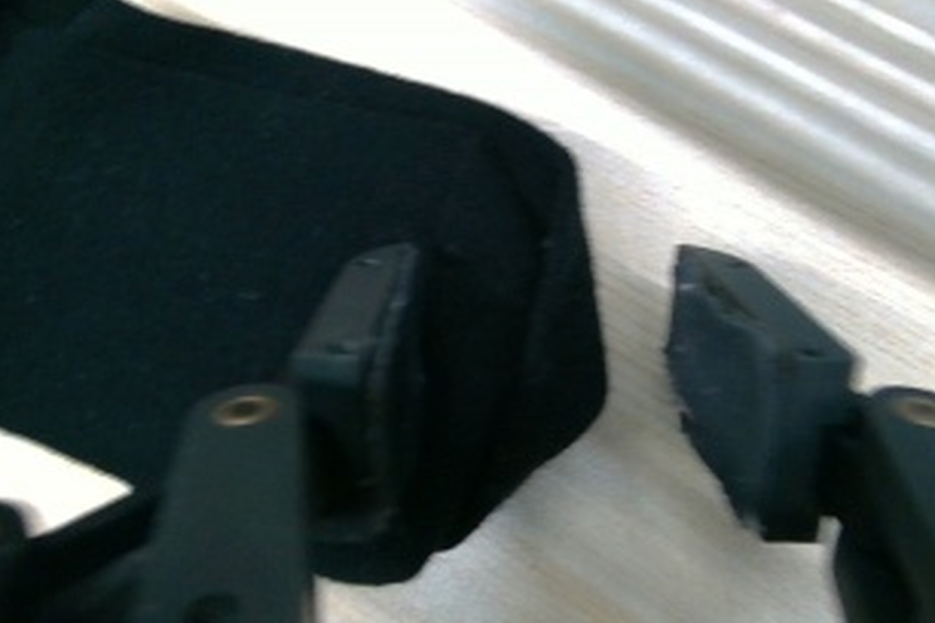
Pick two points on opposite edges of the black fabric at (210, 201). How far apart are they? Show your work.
Physical span ≈ 8.1 cm
Endpoints: (110, 468), (270, 46)
Span in the image = √((270 − 110)² + (468 − 46)²) = 451 px
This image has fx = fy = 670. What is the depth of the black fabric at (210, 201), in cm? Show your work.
Distance = focal length × physical span ÷ span in the image = 670 × 8.1 ÷ 451 = 12.0 cm
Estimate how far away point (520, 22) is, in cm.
12.7
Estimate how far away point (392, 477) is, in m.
0.08
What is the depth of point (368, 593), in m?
0.11
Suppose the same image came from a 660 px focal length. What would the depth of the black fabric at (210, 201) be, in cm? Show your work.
Distance = focal length × physical span ÷ span in the image = 660 × 8.1 ÷ 451 = 11.9 cm
